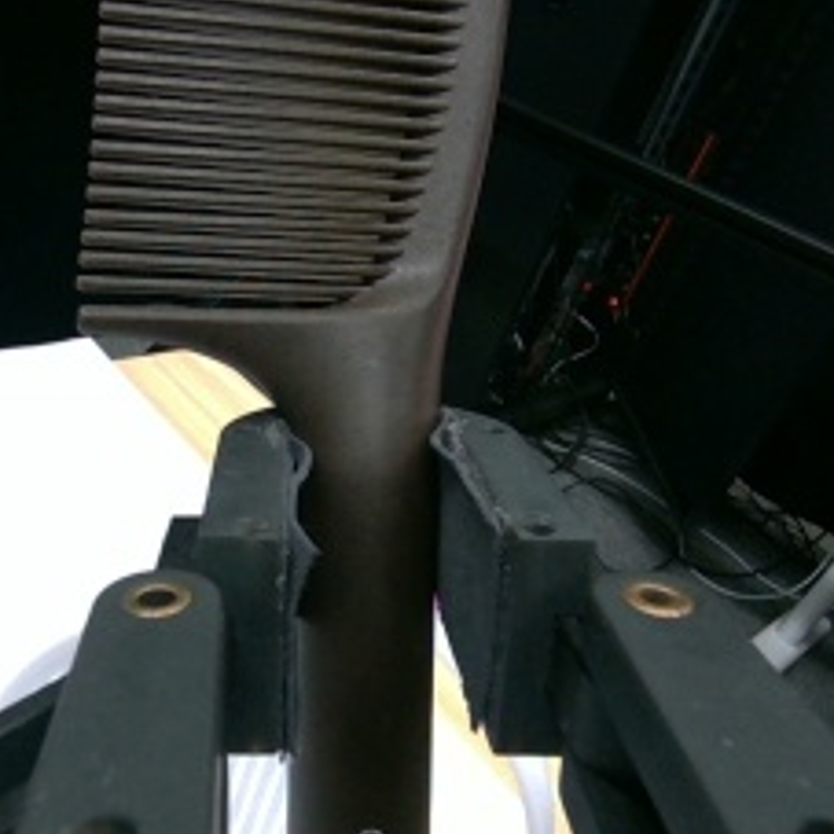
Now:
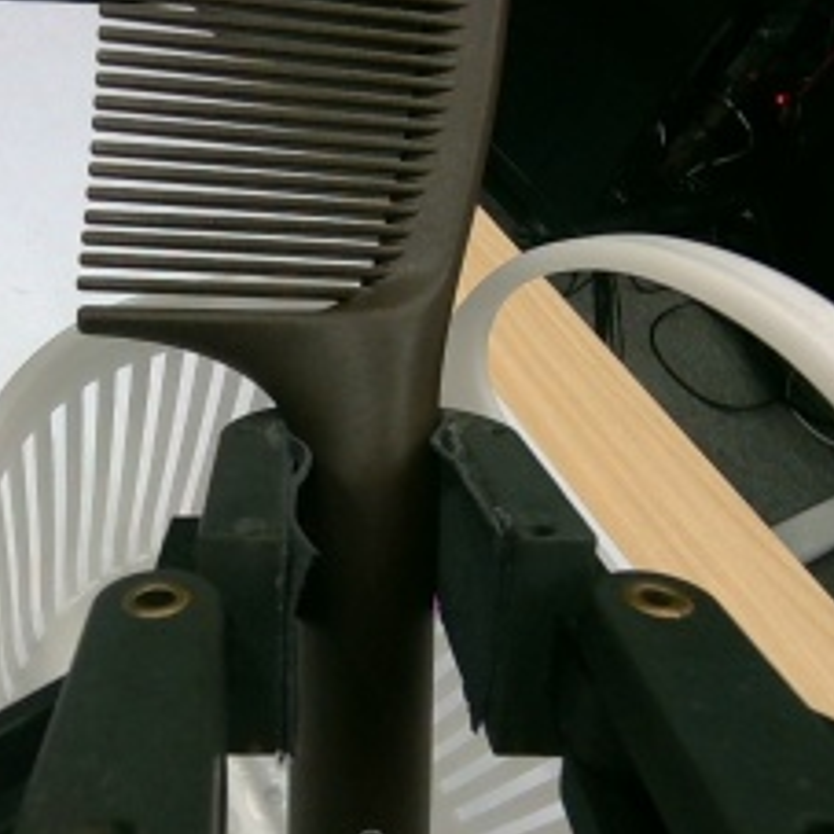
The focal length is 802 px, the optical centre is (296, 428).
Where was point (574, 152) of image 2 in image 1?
[449, 366]
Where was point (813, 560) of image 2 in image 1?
hidden
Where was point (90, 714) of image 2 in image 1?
on the gripper
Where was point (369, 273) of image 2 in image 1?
moved
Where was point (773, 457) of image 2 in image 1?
hidden
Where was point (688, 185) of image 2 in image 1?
[554, 380]
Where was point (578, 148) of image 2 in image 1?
[451, 363]
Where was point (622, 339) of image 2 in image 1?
hidden
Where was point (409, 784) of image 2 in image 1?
on the gripper
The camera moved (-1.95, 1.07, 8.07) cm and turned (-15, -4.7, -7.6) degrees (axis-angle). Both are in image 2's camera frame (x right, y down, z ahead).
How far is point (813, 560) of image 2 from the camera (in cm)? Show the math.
In image 1: hidden, so can't triangulate
Depth by eye: about 119.2 cm
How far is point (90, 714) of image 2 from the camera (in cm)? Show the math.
In image 1: it moves with the camera, so can't triangulate
Depth by eye: about 5.5 cm
